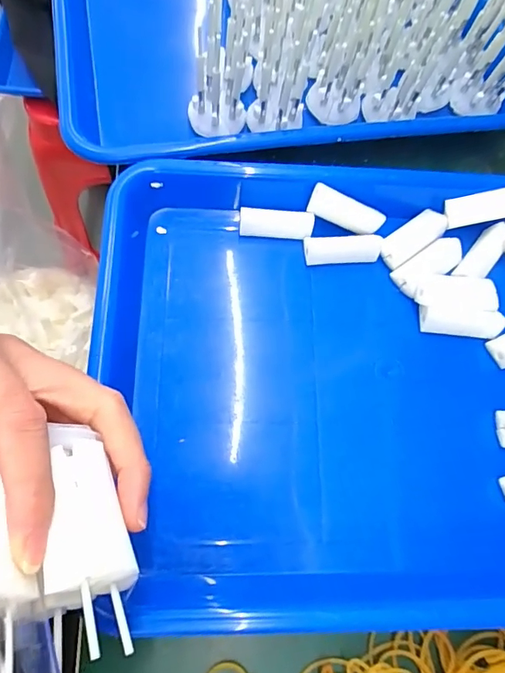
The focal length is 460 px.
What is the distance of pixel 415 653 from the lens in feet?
0.74

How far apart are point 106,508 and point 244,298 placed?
15.3 cm

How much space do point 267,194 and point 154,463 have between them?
0.18 m

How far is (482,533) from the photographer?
0.789 feet

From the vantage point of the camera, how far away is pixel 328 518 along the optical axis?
0.792 feet

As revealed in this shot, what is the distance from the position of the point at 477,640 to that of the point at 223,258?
0.818ft

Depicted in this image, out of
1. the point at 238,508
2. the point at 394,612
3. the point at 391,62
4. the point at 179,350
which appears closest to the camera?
the point at 394,612

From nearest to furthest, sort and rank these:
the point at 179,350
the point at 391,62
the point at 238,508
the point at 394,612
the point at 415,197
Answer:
the point at 394,612 < the point at 238,508 < the point at 179,350 < the point at 415,197 < the point at 391,62

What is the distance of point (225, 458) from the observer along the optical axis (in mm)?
246

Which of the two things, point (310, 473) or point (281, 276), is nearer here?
point (310, 473)

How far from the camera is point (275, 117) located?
31.7 cm

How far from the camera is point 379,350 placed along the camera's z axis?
272 mm

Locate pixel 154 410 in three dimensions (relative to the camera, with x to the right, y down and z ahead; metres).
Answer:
(-0.054, 0.040, 0.249)

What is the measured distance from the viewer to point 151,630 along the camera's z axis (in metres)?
0.20

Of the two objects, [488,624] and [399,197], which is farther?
[399,197]

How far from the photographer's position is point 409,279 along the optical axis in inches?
11.02

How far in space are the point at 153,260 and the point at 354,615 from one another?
21.6 cm

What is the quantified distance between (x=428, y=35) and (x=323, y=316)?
0.768ft

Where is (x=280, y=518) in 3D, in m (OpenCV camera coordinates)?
(0.015, 0.095, 0.240)

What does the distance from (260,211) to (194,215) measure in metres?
0.04

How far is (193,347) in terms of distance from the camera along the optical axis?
26.5cm

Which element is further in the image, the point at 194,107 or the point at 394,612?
the point at 194,107

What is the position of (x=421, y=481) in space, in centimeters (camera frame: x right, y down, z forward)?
(9.4, 8.1, 25.3)
